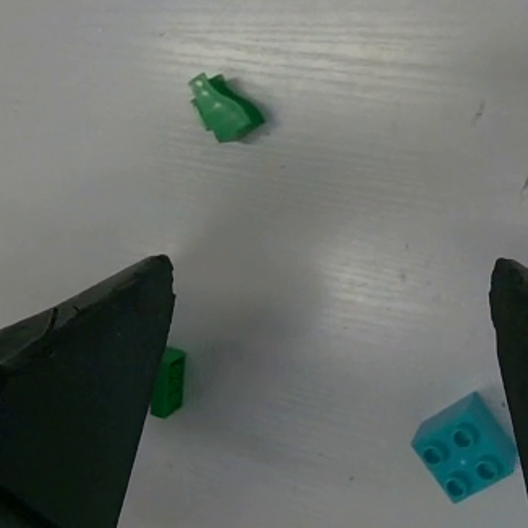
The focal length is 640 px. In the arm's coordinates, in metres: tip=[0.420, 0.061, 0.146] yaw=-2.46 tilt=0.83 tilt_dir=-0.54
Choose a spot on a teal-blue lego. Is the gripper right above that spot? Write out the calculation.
Teal-blue lego: at (465, 449)
Where the gripper would land: (450, 205)
Error right in the image ≈ 0.012 m
Error up in the image ≈ -0.098 m
Image right, in the arm's axes = (cos(yaw), sin(yaw)) = (cos(-2.46), sin(-2.46)) = (-0.777, -0.630)
Image up, in the arm's axes = (-sin(yaw), cos(yaw)) = (0.630, -0.777)
Move = error right · image right + error up · image up = 0.012 · (-0.777, -0.630) + (-0.098) · (0.630, -0.777) = (-0.071, 0.069) m
New position = tip + move = (0.420, 0.061) + (-0.071, 0.069) = (0.349, 0.130) m
Distance to move = √((-0.071)² + 0.069²) = 0.099 m
Lined up (within 0.02 m)? 0.099 ≥ 0.02, so no
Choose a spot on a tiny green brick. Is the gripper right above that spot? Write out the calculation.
Tiny green brick: at (167, 399)
Where the gripper would land: (450, 205)
Error right in the image ≈ -0.140 m
Error up in the image ≈ -0.104 m
Image right, in the arm's axes = (cos(yaw), sin(yaw)) = (cos(-2.46), sin(-2.46)) = (-0.777, -0.630)
Image up, in the arm's axes = (-sin(yaw), cos(yaw)) = (0.630, -0.777)
Move = error right · image right + error up · image up = -0.140 · (-0.777, -0.630) + (-0.104) · (0.630, -0.777) = (0.043, 0.169) m
New position = tip + move = (0.420, 0.061) + (0.043, 0.169) = (0.463, 0.230) m
Distance to move = √(0.043² + 0.169²) = 0.174 m
Lined up (within 0.02 m)? 0.174 ≥ 0.02, so no
